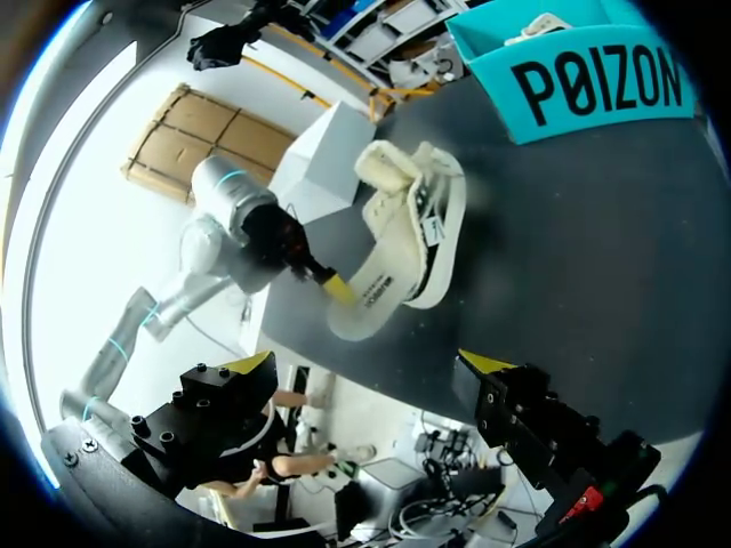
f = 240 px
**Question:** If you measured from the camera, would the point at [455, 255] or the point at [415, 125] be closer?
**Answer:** point at [455, 255]

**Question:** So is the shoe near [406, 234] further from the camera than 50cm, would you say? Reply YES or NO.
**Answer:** NO

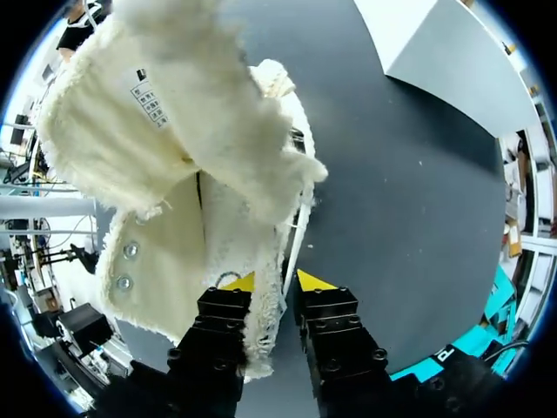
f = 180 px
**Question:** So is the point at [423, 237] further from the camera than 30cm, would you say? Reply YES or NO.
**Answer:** NO

